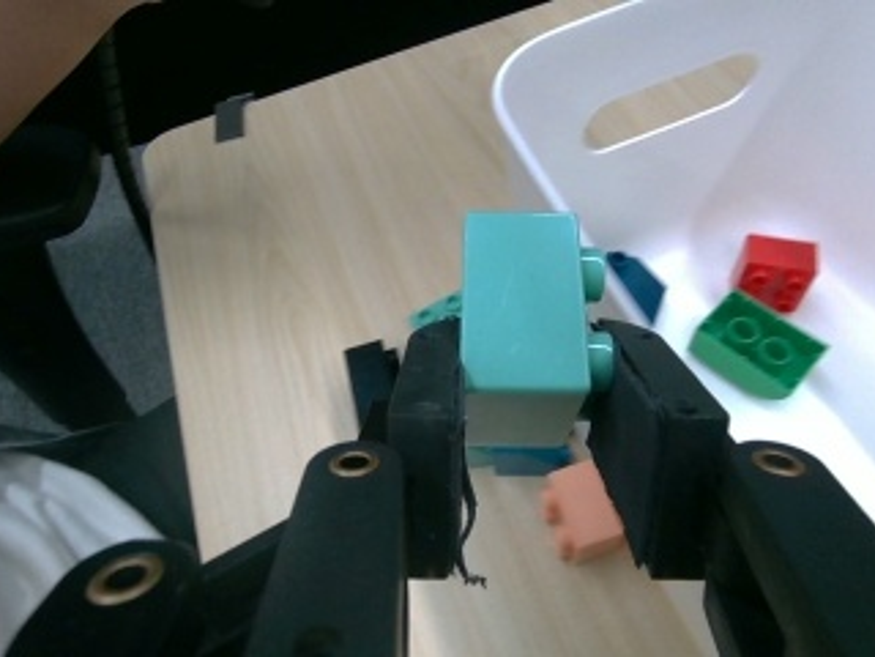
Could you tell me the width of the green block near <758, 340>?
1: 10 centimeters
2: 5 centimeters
2

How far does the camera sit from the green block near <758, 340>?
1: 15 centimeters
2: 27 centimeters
2

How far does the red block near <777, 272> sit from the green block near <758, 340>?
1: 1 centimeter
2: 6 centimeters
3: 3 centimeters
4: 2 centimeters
3

